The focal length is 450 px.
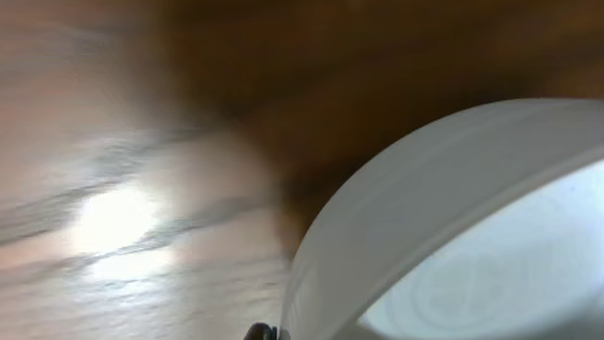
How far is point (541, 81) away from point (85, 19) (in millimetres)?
107

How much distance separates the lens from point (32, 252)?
0.113m

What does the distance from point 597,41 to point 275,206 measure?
8.8 cm

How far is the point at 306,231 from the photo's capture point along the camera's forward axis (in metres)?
0.122

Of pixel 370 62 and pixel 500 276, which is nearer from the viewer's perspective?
pixel 370 62

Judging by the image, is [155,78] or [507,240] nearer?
[155,78]

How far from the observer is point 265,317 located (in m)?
0.133

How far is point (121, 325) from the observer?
127mm

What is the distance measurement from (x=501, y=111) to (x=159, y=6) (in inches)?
3.25

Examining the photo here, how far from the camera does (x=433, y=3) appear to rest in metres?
0.102

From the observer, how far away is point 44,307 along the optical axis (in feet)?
0.395

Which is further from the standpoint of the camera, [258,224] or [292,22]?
[258,224]

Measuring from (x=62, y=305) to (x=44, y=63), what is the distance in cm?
6.8

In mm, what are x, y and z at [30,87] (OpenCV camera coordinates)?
(-60, -18, 96)

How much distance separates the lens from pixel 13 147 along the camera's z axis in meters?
0.100

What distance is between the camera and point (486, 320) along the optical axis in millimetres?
132

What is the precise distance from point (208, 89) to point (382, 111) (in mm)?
42

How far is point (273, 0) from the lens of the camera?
0.097 metres

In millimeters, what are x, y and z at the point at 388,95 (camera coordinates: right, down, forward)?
(21, -18, 110)

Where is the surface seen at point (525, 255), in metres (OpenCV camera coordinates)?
(0.061, 0.024, 0.124)
